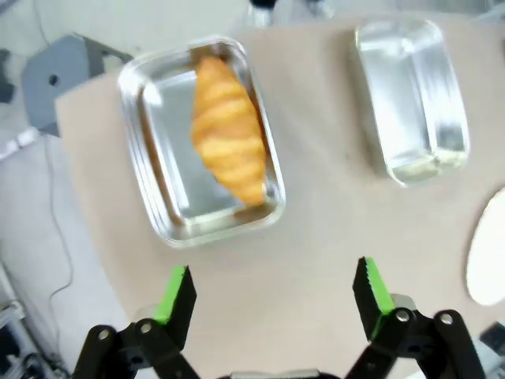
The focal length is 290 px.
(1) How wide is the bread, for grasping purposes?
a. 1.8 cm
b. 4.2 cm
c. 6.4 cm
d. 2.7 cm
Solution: c.
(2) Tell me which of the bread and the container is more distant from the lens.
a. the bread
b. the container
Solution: b.
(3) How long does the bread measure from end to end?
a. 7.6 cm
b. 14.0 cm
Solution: b.
